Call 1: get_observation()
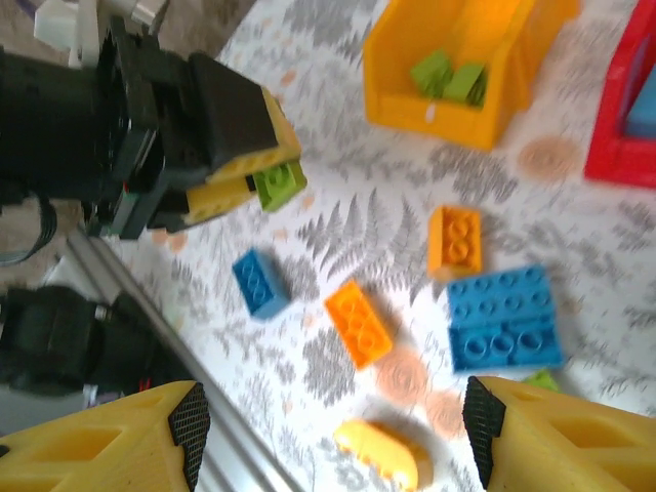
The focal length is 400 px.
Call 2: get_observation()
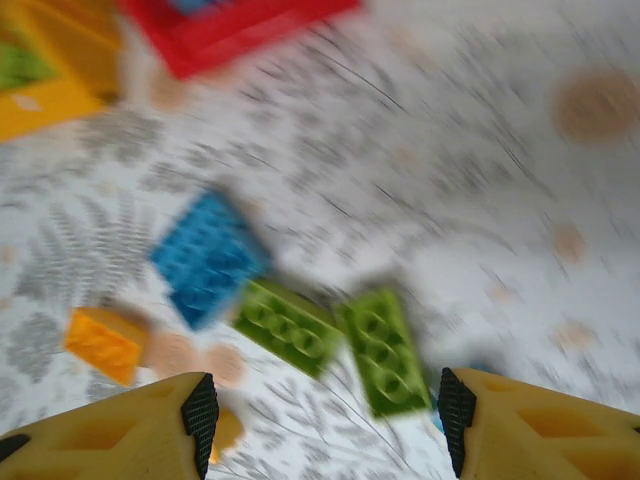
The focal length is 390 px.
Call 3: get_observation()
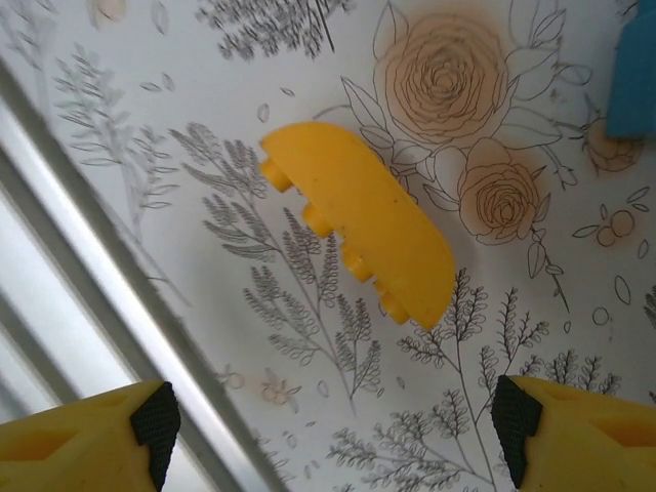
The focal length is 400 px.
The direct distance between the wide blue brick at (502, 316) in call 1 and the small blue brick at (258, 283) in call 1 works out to 8.3 in.
